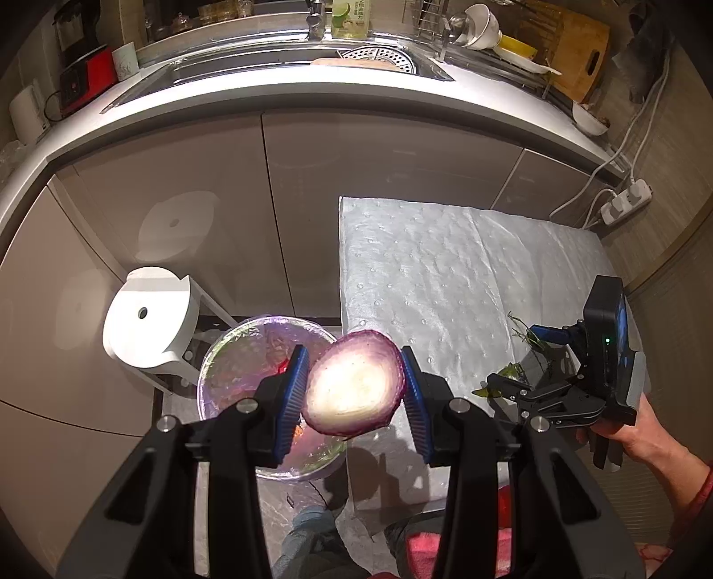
Report the depth difference of point x=419, y=125 with respect to point x=241, y=83.
(a) 15.2 centimetres
(b) 7.1 centimetres
(c) 10.4 centimetres
(d) 4.9 centimetres
b
Estimate how far from the lens point x=415, y=495 is.
(a) 38.3 centimetres
(b) 73.2 centimetres
(c) 20.0 centimetres
(d) 140.0 centimetres
c
please estimate depth for point x=358, y=461
(a) 31.8 centimetres
(b) 21.6 centimetres
(c) 14.7 centimetres
(d) 10.0 centimetres
b
